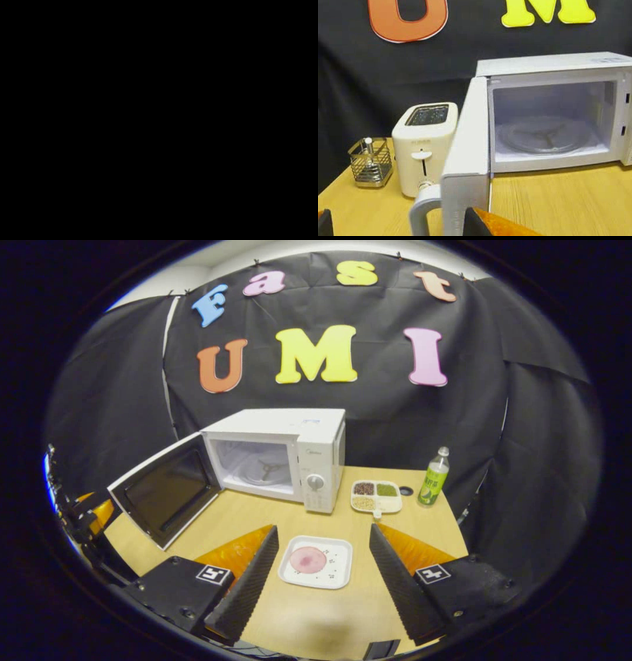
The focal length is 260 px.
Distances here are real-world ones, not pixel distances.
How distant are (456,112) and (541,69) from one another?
0.641 ft

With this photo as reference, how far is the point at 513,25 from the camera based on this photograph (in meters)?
0.771

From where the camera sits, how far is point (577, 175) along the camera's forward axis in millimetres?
503

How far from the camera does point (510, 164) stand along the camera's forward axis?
52.5cm

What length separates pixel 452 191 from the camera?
142mm

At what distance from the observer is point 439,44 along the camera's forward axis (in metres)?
0.766

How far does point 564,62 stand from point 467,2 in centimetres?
41.3

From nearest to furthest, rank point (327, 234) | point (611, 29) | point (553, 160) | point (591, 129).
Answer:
point (327, 234), point (553, 160), point (591, 129), point (611, 29)

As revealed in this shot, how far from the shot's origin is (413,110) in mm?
547

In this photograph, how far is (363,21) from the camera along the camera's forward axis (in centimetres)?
71.4

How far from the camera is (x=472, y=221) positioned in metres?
0.134

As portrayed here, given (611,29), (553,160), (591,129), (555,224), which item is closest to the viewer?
(555,224)

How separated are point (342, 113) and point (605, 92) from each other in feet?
2.581

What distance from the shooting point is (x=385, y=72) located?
76.3cm

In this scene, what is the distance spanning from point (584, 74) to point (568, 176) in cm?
23.2

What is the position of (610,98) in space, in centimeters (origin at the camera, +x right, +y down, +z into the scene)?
(29.1, -4.1, 49.0)

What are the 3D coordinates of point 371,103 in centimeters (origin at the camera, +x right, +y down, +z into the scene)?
(-33.9, -5.5, 79.0)

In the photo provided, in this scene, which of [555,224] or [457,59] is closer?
[555,224]

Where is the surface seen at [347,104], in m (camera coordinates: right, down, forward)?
(-0.423, -0.049, 0.782)

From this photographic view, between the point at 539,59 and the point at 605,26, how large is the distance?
0.409 metres

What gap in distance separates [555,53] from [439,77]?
394 mm

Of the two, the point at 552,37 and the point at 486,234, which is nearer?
the point at 486,234

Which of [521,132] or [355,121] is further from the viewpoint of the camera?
[355,121]
